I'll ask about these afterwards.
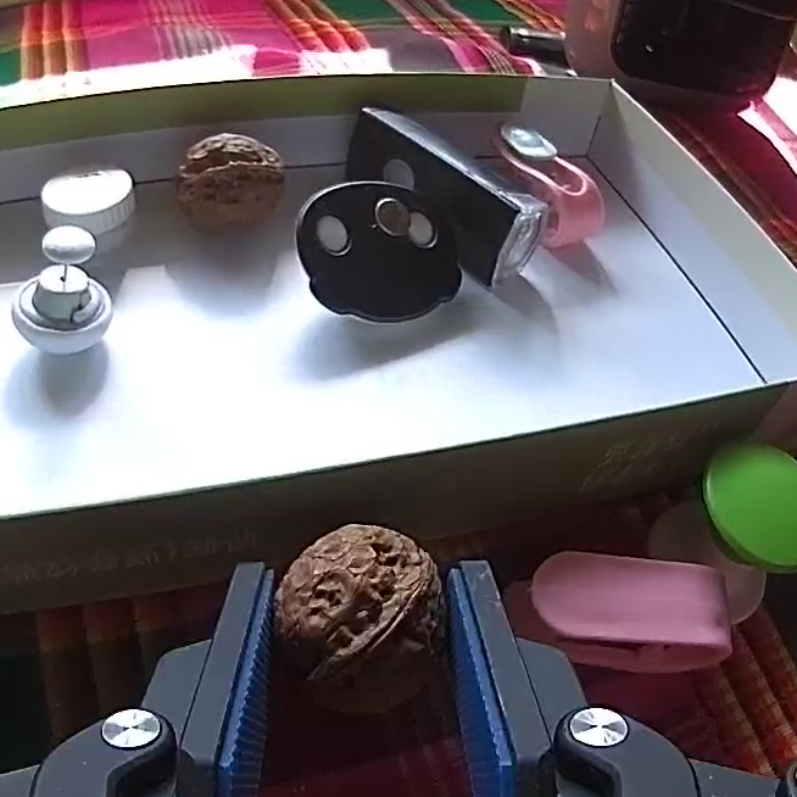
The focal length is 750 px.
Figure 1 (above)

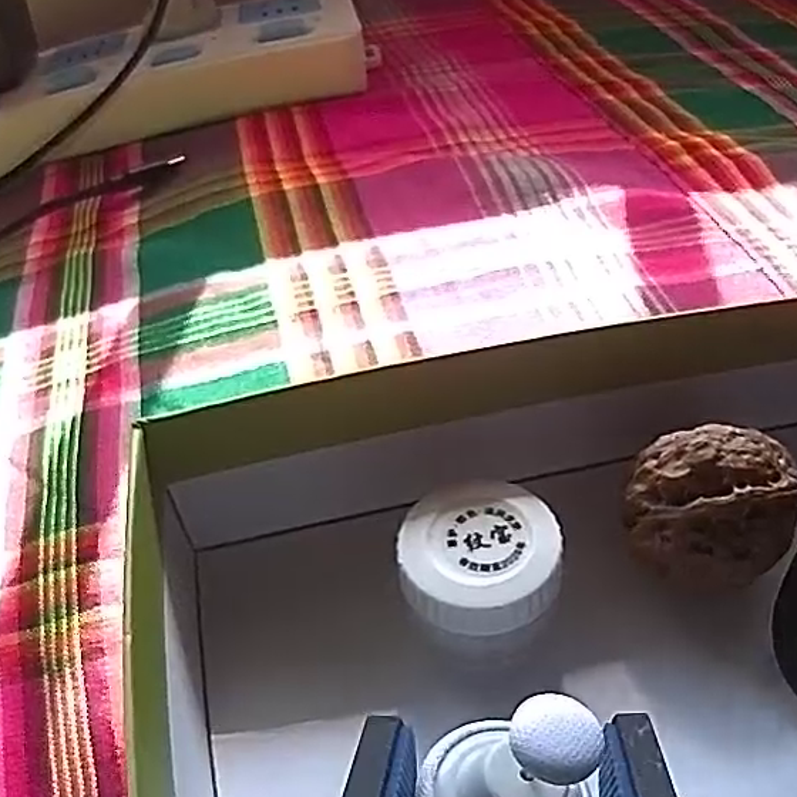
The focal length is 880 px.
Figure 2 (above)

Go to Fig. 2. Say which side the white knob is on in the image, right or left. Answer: Right.
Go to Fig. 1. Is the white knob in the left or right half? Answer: Left.
